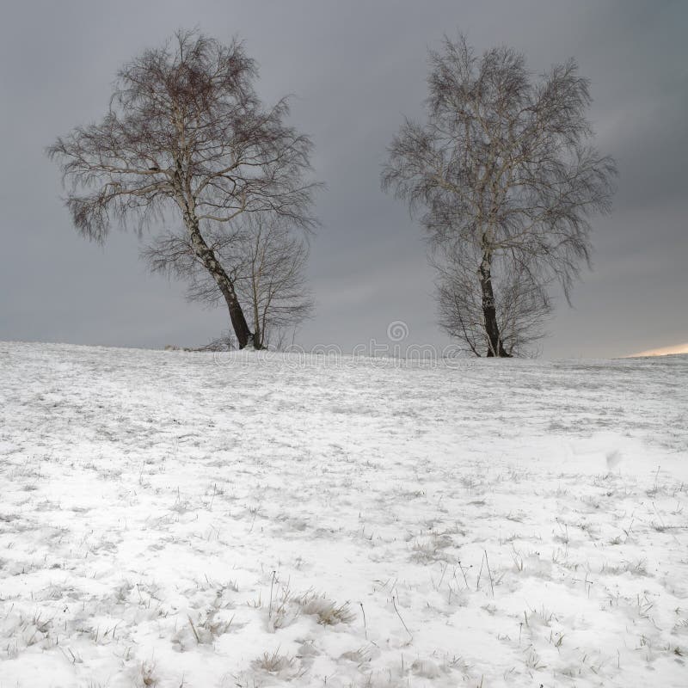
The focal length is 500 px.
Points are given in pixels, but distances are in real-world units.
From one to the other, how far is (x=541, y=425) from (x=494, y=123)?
16.3 meters

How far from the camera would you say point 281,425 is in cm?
780

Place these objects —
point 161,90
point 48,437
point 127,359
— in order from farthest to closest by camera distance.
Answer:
point 161,90 → point 127,359 → point 48,437

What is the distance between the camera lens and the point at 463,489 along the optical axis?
5488mm

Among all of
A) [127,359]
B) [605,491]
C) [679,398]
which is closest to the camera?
[605,491]

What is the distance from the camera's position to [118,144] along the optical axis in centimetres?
1825

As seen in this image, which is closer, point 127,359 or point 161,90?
point 127,359

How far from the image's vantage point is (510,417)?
8.75 meters

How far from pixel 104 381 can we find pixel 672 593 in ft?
31.1

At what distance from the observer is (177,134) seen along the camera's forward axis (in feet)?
63.2

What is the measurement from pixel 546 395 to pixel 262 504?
7.84m

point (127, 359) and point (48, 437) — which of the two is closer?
point (48, 437)

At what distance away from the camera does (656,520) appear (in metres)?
4.64

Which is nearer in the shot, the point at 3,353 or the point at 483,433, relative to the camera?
the point at 483,433

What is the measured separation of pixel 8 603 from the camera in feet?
9.96

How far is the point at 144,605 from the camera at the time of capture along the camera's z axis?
3123 millimetres

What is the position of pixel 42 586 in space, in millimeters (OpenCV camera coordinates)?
(-1956, 1577, 3260)

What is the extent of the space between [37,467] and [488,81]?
847 inches

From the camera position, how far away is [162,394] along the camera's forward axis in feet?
30.3

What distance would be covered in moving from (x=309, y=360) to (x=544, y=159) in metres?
12.7

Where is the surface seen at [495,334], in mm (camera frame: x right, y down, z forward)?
(6606, -393, 21859)

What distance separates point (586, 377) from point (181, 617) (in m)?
12.9

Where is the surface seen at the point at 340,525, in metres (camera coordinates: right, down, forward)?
(-0.03, 1.63, 4.51)
